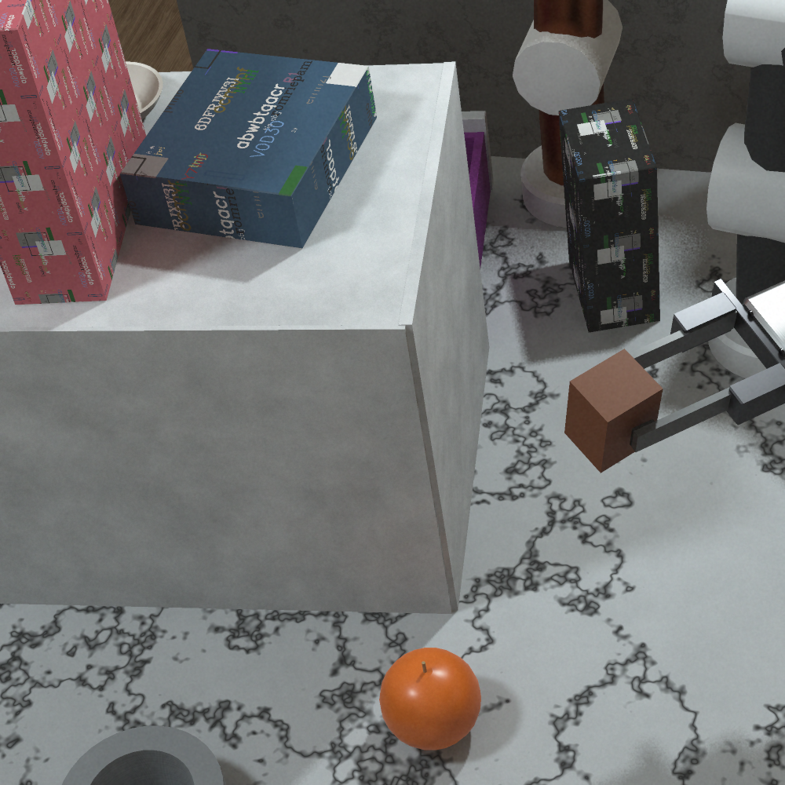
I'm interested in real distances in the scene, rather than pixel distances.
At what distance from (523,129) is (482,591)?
726 millimetres

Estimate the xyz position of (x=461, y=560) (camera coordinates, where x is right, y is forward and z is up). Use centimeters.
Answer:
(5.3, 132.7, -12.8)

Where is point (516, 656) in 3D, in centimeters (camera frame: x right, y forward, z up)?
(9.1, 126.9, -19.4)

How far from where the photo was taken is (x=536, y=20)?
4.855 feet

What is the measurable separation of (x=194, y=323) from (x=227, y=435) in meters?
0.100

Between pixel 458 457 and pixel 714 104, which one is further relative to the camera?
pixel 714 104

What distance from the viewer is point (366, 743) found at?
1.233 metres

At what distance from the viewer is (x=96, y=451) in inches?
47.94

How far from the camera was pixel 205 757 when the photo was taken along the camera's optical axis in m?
1.185

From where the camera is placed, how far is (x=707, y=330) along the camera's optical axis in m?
1.098

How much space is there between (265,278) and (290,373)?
0.066m

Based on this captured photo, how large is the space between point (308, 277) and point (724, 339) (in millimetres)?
436

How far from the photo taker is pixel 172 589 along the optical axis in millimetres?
1324

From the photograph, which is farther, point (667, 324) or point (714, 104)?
point (714, 104)

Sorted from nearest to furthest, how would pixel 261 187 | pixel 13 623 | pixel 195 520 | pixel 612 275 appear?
pixel 261 187
pixel 195 520
pixel 13 623
pixel 612 275

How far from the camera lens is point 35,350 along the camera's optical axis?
1150 mm

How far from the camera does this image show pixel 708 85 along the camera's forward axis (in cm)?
178.2
